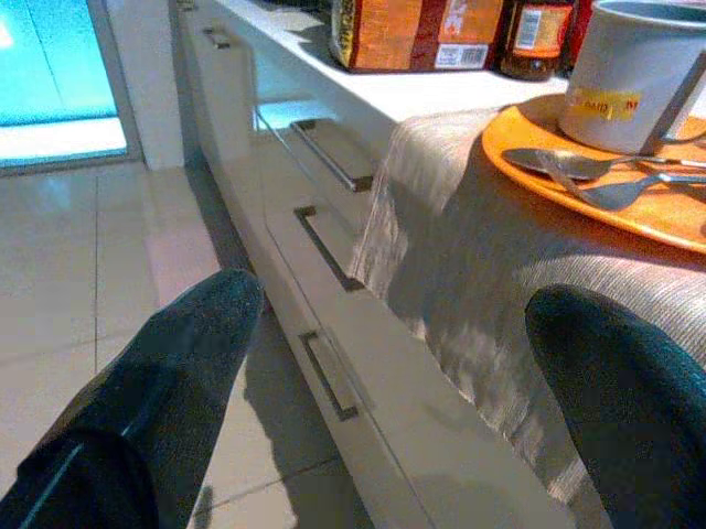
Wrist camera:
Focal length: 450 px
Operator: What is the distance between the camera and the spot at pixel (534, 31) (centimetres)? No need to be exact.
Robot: Roughly 45 centimetres.
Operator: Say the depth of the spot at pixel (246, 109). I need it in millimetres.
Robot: Roughly 818 millimetres.
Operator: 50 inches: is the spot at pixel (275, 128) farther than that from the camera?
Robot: Nope.
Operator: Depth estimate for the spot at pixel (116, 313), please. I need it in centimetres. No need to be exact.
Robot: Roughly 110 centimetres.
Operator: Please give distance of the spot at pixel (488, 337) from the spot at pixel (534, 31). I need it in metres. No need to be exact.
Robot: Roughly 0.35 metres.
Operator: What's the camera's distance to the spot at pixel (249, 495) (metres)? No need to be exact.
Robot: Roughly 0.80 metres.
